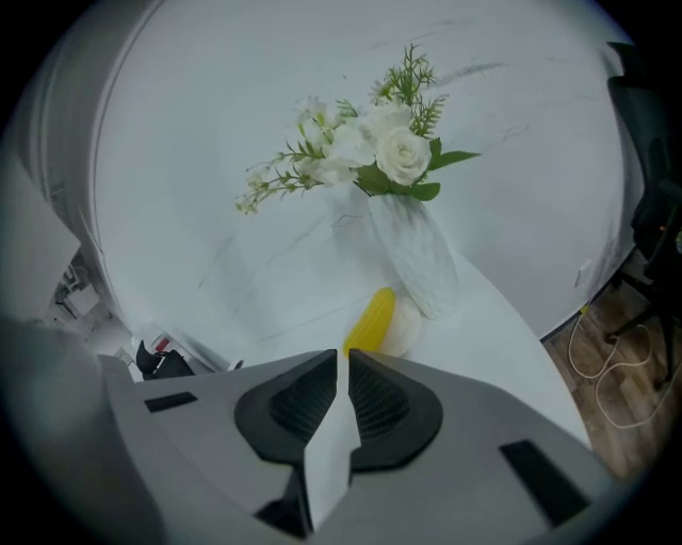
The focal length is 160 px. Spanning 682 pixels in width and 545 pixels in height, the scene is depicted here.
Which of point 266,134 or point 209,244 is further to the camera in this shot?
point 209,244

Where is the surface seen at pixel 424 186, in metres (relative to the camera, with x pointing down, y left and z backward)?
(-0.075, -0.072, -0.125)

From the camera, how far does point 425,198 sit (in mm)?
139

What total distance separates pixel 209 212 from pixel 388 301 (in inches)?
18.58

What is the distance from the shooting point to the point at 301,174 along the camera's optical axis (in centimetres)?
15.0

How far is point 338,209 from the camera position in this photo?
29.7cm

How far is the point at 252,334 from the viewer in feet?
1.876

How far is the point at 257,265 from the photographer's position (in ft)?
1.282

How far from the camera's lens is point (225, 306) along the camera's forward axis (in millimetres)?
504

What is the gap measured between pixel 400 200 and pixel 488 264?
0.336 metres

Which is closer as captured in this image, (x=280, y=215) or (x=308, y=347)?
(x=280, y=215)

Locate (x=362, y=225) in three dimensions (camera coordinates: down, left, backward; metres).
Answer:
(-0.091, -0.039, -0.309)

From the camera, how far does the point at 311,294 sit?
41.7 cm

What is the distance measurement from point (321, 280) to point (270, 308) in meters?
0.213

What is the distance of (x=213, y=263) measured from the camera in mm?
407

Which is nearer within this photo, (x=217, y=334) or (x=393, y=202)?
(x=393, y=202)

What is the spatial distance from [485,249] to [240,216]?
0.566 metres

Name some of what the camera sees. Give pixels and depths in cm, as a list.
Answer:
- yellow corn cob (371,319): 27.3 cm
- pale plate (413,331): 24.7 cm
- white vase (416,256): 17.1 cm
